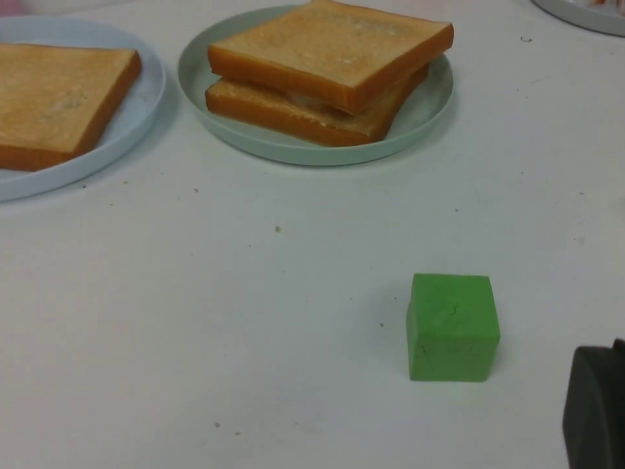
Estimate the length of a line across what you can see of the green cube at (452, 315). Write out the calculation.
Real span ≈ 4.6 cm
Edges: (452, 380), (453, 275)
Span in the image = √((453 - 452)² + (380 - 275)²) = 105 px
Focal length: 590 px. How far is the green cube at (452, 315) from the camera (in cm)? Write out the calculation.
Depth = focal length × real span / span in the image = 590 × 4.6 / 105 = 25.8 cm
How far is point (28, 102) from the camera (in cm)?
33.8
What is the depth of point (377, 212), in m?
0.334
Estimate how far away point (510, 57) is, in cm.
47.6
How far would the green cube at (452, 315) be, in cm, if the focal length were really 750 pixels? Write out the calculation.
Depth = focal length × real span / span in the image = 750 × 4.6 / 105 = 32.9 cm
